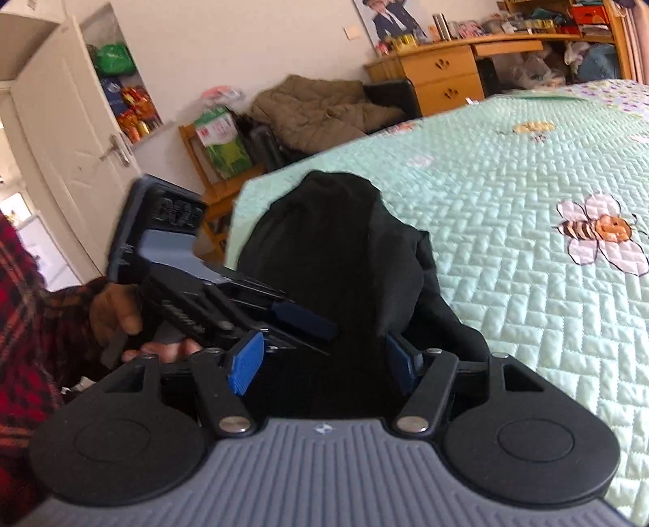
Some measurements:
The camera sees the surface at (126, 42) at a depth of 1.22 m.
From the viewpoint of this photo, the surface at (525, 164) is 0.35 m away.
The depth of the surface at (535, 281) is 0.20 m.
Seen from the camera, the surface at (200, 46) lies at a depth of 1.36 m.
How much farther the surface at (242, 24) is than the surface at (502, 140) from the camera: 0.90 m.
The depth at the surface at (342, 116) is 1.20 m.
